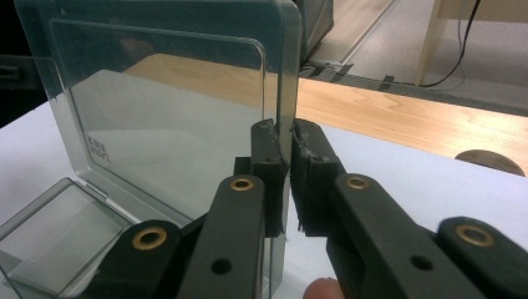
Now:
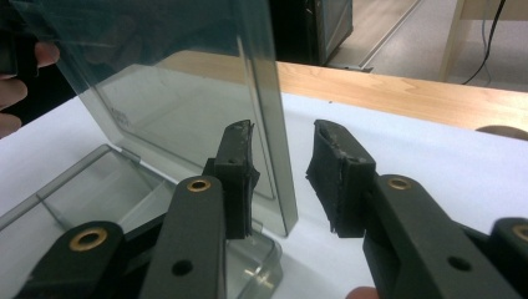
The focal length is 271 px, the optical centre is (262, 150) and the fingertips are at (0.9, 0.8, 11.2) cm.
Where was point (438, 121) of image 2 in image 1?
[421, 145]
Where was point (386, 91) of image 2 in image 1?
[369, 108]
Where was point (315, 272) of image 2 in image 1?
out of view
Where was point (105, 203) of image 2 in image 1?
[66, 249]
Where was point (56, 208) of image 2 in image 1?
[13, 255]
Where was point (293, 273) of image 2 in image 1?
out of view
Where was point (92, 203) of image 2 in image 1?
[53, 250]
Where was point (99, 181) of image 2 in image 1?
[60, 222]
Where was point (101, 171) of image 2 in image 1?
[62, 209]
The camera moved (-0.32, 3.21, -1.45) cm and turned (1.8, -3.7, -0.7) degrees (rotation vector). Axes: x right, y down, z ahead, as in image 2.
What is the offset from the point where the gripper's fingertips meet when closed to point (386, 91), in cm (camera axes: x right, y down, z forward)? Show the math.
In image 1: (369, 108)
Lens distortion: small
With the camera's turn undone = (369, 108) rotated by (-1.8, 3.7, 0.7) degrees = (390, 117)
Parallax in y = 117 - 91 = 26 px
Pixels from centre = 117 - 150 = -33 px
Depth = (focal length * move down - pixels from centre * move ahead) / parallax = (271 * 3.21 - (-33) * (-1.45)) / 26 = (869.91 - 47.85) / 26 = 822.06 / 26 = 31.6 cm
Right of the camera = (x - centre x) * depth / focal length = (386 - 262) * 31.6 / 271 = 14.5 cm
Down from the camera = (y - centre y) * depth / focal length = (91 - 150) * 31.6 / 271 = -6.9 cm
From the fingertips = (right, down, depth) - fingertips = (14.5, -6.9, 31.6) - (0.9, 0.8, 11.2) = (13.6, -7.7, 20.4) cm
Between the fingers? no
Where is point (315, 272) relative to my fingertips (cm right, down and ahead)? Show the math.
In image 1: out of view, so can't triangulate
Depth by eye ≈ 16.6 cm
Right of the camera = (x - centre x) * depth / focal length = (315 - 262) * 16.6 / 271 = 3.2 cm
Down from the camera = (y - centre y) * depth / focal length = (272 - 150) * 16.6 / 271 = 7.5 cm
From the fingertips = (right, down, depth) - fingertips = (3.2, 7.5, 16.6) - (0.9, 0.8, 11.2) = (2.3, 6.7, 5.4) cm
Between the fingers? no
